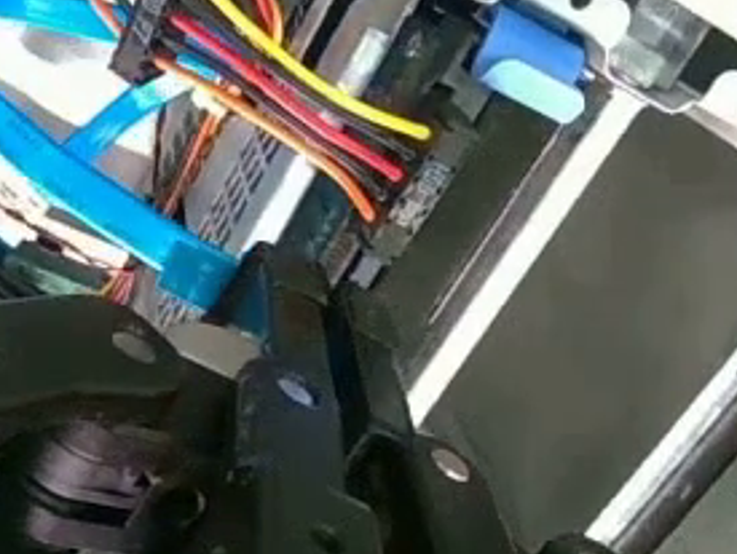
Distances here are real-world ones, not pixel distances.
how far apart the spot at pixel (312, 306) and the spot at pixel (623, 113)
I'd say 2.6 inches.
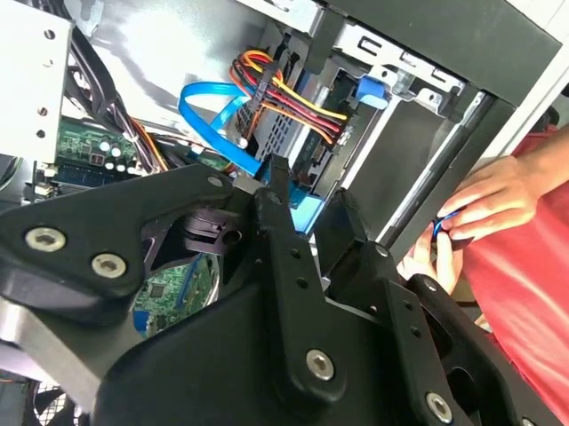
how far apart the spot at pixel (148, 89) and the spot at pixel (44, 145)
I'd say 6.7 inches.
